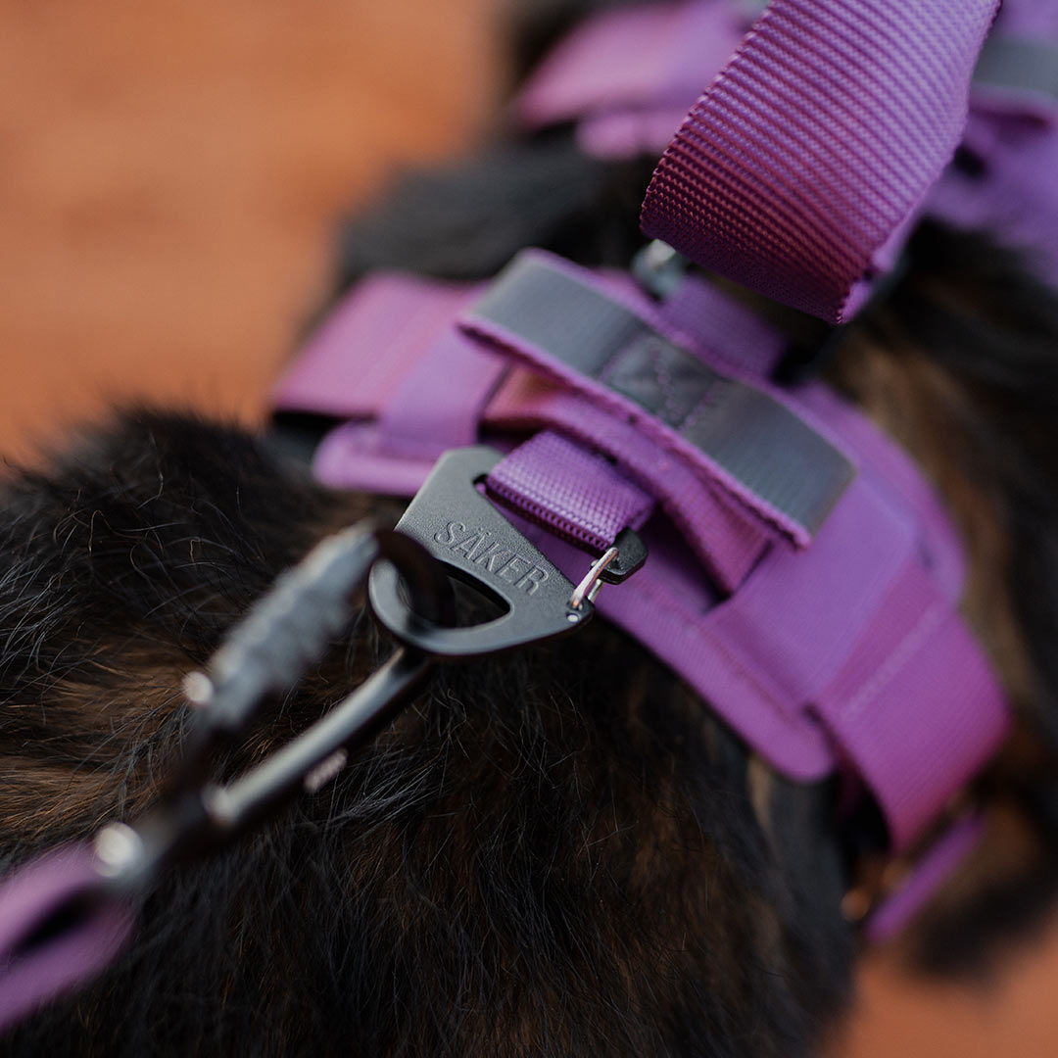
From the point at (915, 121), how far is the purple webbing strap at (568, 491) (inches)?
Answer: Close to 3.3 inches.
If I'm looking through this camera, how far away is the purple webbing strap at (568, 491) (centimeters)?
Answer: Roughly 25.1 centimeters.
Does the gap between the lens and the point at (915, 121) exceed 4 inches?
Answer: yes
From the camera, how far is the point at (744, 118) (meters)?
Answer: The depth is 0.245 meters.
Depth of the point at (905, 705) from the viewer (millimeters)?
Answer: It's roughly 284 millimeters from the lens.
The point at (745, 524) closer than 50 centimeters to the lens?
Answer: yes
